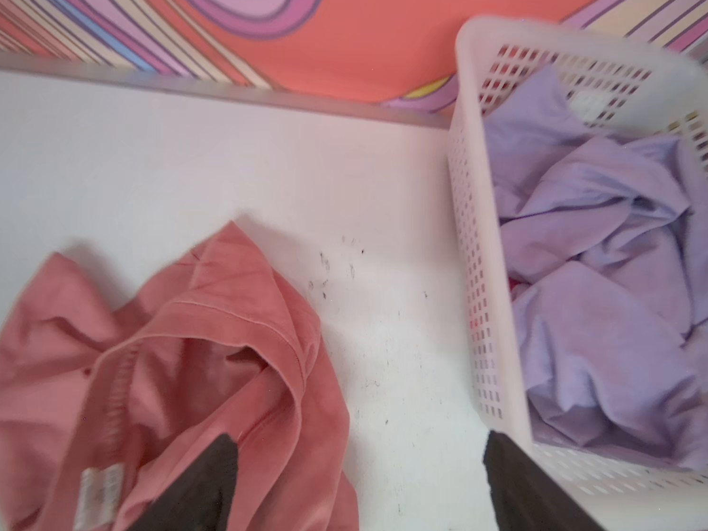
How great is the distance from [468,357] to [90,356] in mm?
296

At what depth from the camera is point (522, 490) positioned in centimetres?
7.3

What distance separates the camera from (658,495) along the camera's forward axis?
182mm

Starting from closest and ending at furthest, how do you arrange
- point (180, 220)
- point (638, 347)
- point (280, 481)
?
point (280, 481)
point (638, 347)
point (180, 220)

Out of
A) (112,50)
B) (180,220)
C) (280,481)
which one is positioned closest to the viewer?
(280,481)

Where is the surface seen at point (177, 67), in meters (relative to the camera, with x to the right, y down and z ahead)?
(-0.184, -0.193, 0.339)

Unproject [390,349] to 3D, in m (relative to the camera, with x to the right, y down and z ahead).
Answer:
(0.032, 0.070, 0.282)

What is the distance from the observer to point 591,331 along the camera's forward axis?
22.8 cm

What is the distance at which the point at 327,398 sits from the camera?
0.219 metres

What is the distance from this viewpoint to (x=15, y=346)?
0.732ft

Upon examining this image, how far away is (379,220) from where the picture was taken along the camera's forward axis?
31.7 cm

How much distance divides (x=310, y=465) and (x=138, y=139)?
302mm

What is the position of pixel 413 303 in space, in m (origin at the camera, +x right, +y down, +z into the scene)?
(0.056, 0.034, 0.298)

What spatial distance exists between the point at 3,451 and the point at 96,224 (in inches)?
6.28

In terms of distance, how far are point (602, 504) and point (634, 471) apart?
0.057 m

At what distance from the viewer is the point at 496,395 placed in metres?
0.224

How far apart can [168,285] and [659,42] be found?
503 millimetres

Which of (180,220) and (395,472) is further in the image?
(180,220)

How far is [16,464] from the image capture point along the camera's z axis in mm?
184

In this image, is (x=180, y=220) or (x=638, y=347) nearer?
(x=638, y=347)

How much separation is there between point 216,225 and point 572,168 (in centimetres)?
31.9

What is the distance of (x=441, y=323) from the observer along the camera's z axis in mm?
296

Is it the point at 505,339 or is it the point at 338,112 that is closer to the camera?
the point at 505,339
